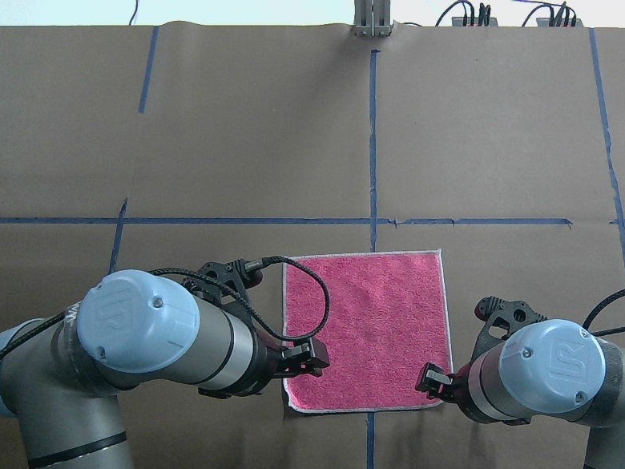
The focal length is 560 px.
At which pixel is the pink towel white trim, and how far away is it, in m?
(387, 319), 0.837 m
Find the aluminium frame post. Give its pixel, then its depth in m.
(372, 18), 0.991 m
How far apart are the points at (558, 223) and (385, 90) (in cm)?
37.9
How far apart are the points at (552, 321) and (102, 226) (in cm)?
73.8
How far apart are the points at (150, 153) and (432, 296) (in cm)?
52.8
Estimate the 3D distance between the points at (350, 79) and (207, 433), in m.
0.639
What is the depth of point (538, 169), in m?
0.938
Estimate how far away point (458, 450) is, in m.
0.771
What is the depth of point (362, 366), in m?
0.812
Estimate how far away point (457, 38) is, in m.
1.031
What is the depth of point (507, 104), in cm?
98.2
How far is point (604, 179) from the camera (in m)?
0.933
